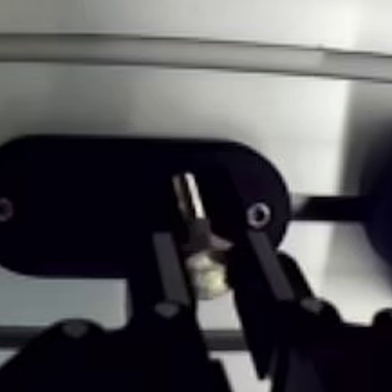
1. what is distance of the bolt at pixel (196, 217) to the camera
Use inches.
7.7 inches
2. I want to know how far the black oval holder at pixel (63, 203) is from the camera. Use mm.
211 millimetres
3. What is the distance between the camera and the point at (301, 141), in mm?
234 millimetres
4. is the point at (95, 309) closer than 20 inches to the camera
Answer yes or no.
Yes
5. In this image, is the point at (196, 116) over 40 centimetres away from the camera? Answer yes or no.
No
